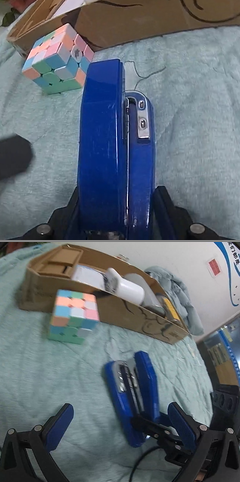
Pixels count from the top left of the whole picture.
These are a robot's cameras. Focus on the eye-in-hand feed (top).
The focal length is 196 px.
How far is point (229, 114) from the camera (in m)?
0.136
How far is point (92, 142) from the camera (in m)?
0.114
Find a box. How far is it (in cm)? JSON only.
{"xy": [181, 8], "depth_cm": 16.2}
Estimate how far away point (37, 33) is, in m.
0.217
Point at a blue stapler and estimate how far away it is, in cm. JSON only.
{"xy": [114, 154], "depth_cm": 11.1}
